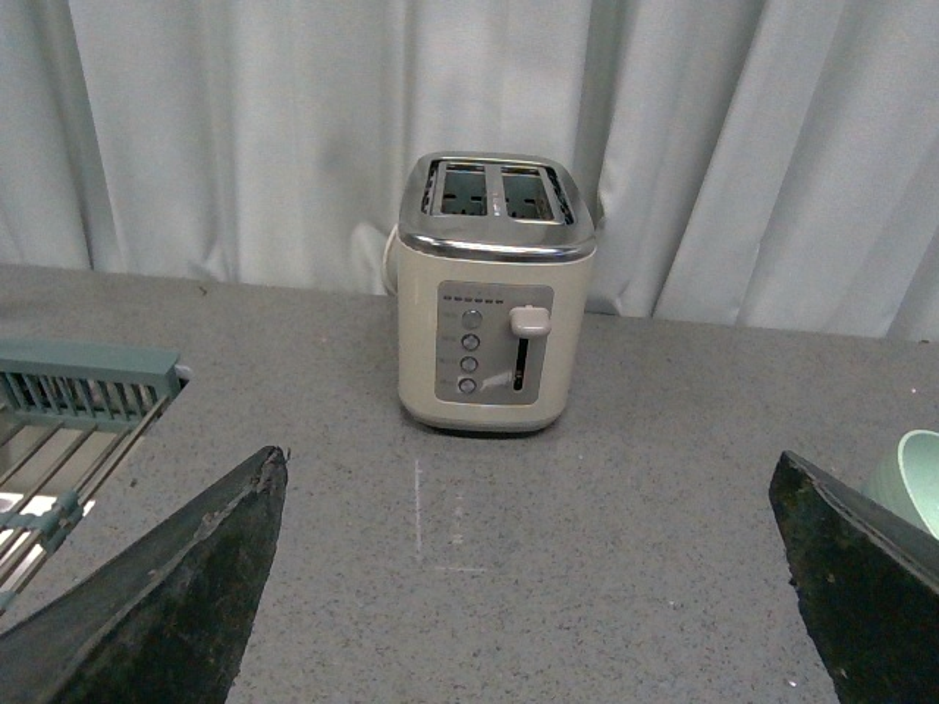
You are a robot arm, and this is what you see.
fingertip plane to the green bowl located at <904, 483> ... 19.3 cm
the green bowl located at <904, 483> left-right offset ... 25.9 cm to the right
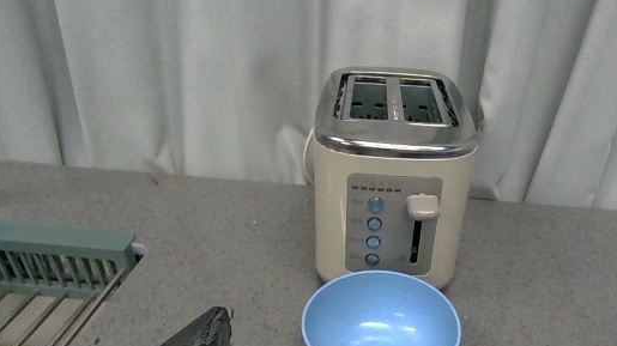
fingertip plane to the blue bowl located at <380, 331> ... 27.8 cm
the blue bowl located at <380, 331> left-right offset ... 0.8 cm to the left
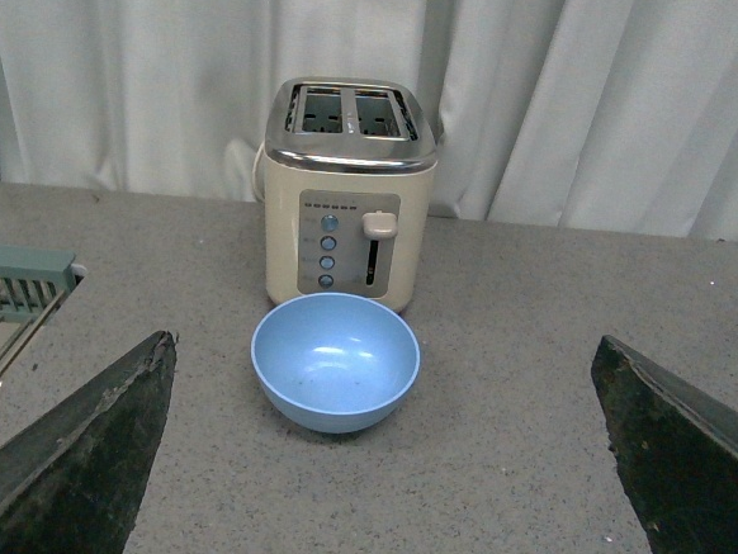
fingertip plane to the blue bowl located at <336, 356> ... 27.8 cm
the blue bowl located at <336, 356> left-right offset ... 0.5 cm to the left
